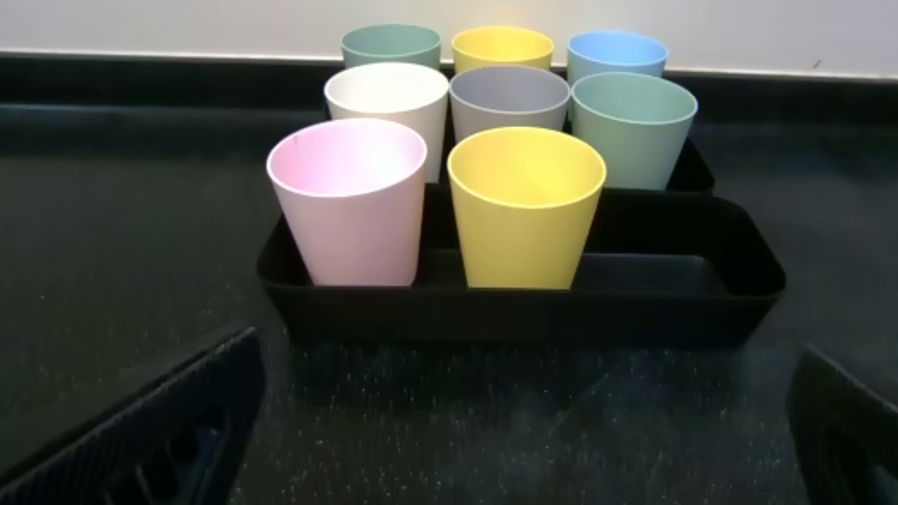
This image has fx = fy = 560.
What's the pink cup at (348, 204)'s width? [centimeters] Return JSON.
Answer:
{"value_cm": 6.7}
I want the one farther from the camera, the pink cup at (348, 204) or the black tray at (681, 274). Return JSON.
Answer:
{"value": "black tray"}
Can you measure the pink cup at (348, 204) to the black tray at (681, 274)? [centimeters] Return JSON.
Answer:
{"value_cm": 19.8}
